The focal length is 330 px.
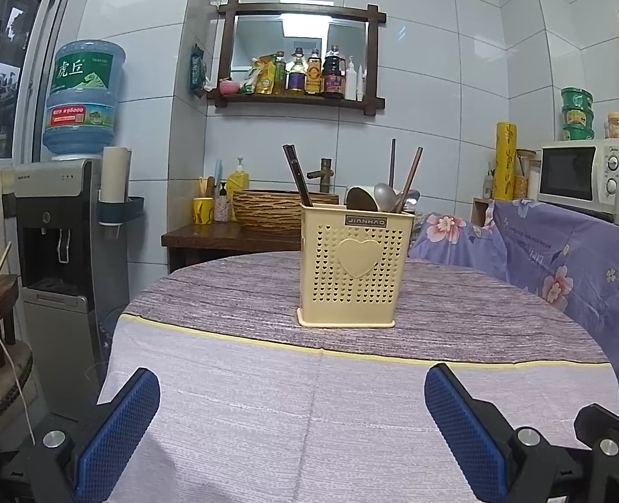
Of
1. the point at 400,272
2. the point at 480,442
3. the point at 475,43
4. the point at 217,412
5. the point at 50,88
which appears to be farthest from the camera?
the point at 475,43

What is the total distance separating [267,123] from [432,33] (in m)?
0.951

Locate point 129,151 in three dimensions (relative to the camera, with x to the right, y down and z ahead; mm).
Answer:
(-522, -302, 839)

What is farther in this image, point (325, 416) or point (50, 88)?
point (50, 88)

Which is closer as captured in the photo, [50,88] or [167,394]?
[167,394]

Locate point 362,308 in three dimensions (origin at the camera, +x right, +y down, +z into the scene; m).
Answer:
(0.070, 0.075, 0.429)

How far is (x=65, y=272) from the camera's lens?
82.5 centimetres

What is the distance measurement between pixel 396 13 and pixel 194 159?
1.202 meters

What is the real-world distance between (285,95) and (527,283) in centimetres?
117.7

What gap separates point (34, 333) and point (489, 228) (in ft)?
5.793

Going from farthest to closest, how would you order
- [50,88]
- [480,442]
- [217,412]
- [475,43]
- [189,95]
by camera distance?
1. [475,43]
2. [189,95]
3. [50,88]
4. [217,412]
5. [480,442]

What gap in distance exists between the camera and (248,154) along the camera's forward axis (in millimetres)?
1419

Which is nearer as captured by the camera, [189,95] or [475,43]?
[189,95]

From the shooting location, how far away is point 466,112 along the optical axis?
1388 millimetres

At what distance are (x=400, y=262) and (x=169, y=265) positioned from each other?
3.004ft

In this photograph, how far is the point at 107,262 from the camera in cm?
92.9

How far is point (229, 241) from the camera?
1021 mm

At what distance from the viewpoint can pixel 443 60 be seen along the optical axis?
1.332 meters

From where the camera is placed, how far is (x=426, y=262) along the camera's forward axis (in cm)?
81.8

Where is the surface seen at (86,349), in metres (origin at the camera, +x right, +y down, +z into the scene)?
(-0.706, 0.301, 0.845)

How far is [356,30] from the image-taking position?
130.9 cm

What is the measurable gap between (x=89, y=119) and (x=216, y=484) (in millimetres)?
1040

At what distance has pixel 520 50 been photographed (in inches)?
46.07
